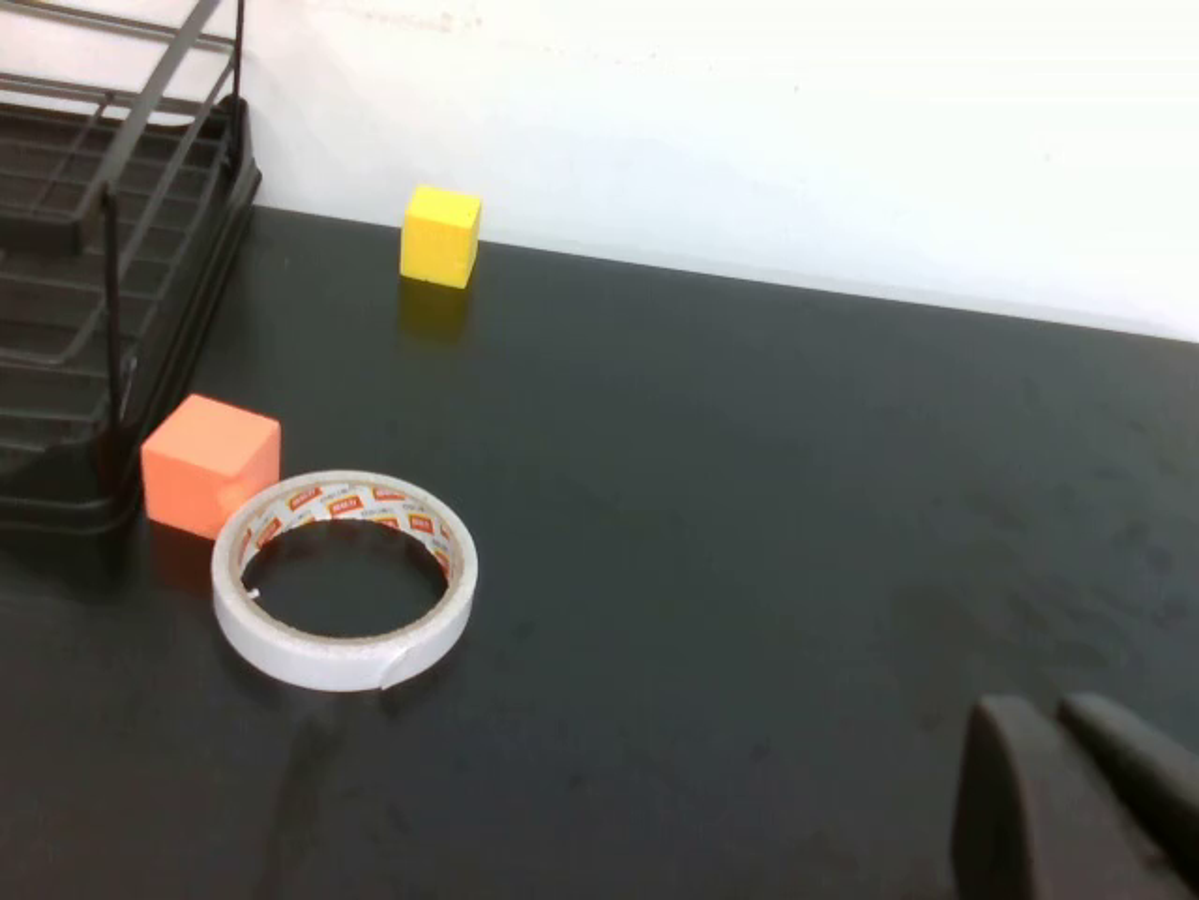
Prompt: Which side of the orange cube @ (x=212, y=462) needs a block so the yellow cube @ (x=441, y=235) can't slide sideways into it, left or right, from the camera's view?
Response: right

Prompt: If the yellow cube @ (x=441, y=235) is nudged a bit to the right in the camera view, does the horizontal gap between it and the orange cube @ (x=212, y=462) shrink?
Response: no

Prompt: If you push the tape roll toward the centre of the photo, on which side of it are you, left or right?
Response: left

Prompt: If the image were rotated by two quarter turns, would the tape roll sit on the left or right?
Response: right

